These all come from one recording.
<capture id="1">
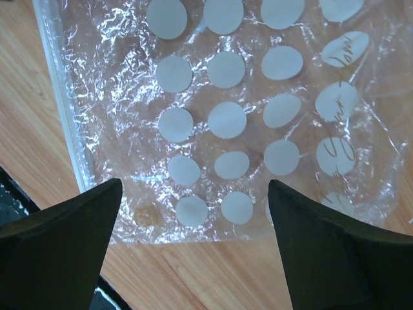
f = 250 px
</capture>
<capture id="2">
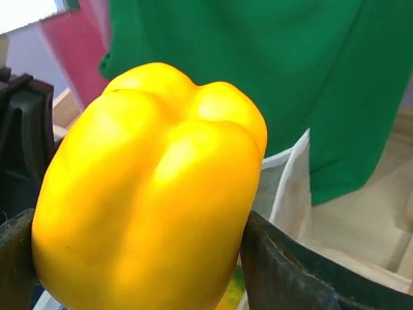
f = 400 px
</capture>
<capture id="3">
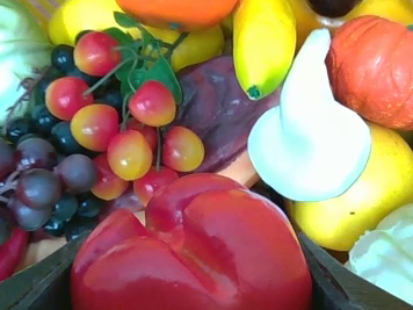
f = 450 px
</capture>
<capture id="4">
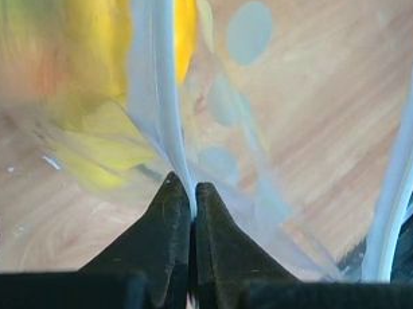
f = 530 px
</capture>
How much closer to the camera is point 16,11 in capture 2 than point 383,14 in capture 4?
34.1 centimeters

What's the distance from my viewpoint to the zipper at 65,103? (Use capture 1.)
approximately 21.8 centimeters

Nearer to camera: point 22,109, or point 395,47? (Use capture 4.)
point 22,109

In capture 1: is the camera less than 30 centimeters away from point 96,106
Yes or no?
yes

